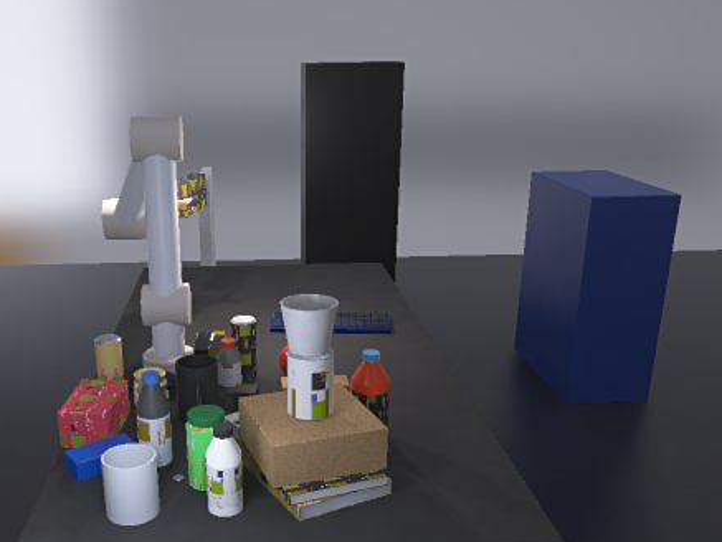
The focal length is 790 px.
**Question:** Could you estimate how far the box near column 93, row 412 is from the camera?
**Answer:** 134 cm

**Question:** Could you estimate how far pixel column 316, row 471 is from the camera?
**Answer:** 120 cm

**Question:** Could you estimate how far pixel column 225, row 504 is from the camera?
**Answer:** 116 cm

